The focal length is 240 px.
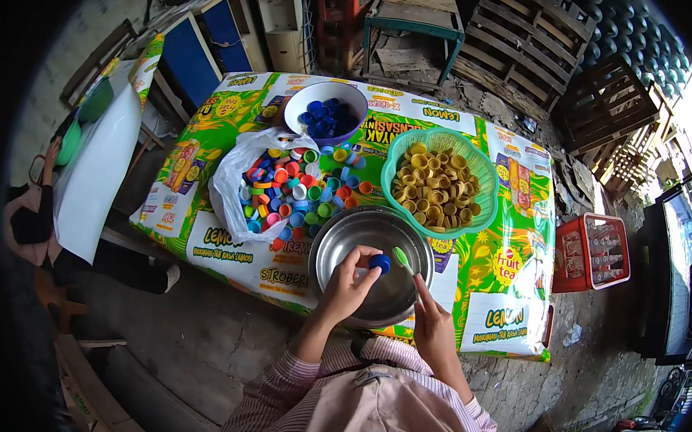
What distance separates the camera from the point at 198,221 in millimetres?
544

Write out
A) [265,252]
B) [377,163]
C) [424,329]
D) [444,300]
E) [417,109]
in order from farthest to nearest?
[417,109]
[377,163]
[265,252]
[444,300]
[424,329]

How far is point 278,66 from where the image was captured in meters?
1.739

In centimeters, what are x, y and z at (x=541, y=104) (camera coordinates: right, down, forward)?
(178.9, -110.1, 148.7)

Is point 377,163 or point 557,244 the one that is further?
point 557,244

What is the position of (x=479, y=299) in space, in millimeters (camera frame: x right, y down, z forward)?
(292, 183, 444)

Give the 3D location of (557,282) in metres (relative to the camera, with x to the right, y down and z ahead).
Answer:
(0.784, 0.237, 0.598)

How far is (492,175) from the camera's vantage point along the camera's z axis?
0.468m

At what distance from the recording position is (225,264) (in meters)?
0.506

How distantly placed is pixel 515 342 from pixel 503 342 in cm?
3.8

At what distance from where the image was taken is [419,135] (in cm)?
50.9

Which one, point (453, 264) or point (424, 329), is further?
point (453, 264)

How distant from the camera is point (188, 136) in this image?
663 mm

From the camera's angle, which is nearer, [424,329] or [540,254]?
[424,329]

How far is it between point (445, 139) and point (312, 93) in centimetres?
38.5

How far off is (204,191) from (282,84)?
0.429 meters

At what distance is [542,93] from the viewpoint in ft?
4.691

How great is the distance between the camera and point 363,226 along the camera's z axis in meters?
0.483

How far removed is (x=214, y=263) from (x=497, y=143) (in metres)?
0.843

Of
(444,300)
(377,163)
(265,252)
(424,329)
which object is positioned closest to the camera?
(424,329)

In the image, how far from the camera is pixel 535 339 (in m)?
0.398

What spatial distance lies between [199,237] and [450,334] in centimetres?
59.0

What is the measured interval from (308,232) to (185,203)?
1.249ft
